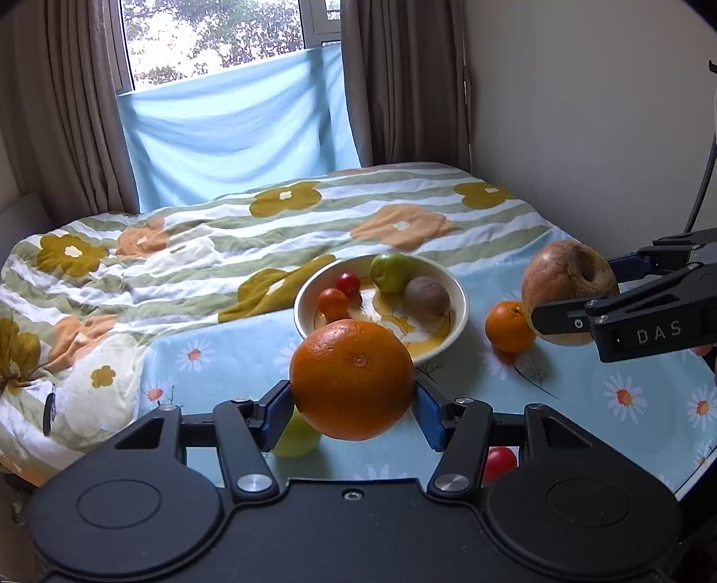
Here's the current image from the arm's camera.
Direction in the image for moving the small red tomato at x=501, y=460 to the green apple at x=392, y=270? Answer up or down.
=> up
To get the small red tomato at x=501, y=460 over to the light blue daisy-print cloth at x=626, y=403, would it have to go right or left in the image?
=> right
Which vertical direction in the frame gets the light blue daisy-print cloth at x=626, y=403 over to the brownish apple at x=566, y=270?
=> up
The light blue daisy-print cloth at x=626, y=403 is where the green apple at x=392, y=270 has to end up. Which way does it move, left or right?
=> right
